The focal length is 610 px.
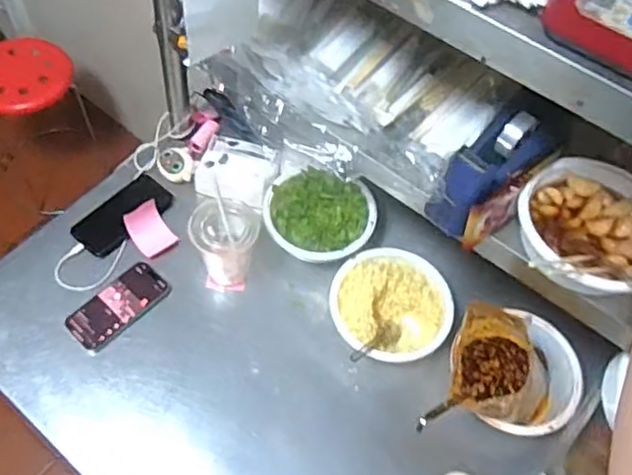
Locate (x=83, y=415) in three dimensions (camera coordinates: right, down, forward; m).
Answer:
(-0.313, 0.239, 0.812)

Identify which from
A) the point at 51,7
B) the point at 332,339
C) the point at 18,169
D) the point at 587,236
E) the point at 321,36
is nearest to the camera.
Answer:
the point at 587,236

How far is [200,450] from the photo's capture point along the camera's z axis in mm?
790

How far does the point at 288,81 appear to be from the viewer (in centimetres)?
79.1

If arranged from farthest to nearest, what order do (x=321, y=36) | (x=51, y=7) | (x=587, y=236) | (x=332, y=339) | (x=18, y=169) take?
(x=51, y=7) > (x=18, y=169) > (x=332, y=339) > (x=321, y=36) > (x=587, y=236)

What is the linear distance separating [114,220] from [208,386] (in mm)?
323

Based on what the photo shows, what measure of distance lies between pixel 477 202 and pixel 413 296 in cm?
26.5

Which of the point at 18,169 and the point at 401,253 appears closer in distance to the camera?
the point at 401,253

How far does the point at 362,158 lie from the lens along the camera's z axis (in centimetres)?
77.0

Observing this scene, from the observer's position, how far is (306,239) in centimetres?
94.2

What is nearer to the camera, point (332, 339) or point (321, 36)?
point (321, 36)

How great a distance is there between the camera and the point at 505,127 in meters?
0.693

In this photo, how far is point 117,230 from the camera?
95.7 cm

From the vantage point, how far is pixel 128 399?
0.822 metres

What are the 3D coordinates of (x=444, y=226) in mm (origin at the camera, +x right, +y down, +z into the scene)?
(149, -13, 710)

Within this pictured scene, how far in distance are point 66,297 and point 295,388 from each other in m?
0.360

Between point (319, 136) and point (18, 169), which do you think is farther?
point (18, 169)

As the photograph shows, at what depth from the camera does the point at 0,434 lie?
152.6cm

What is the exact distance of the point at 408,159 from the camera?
755 mm

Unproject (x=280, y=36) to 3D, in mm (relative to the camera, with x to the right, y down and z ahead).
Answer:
(-46, -260, 790)

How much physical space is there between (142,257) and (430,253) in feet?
1.474

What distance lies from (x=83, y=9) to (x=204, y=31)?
1.699m

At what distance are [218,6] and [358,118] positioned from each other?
0.219 meters
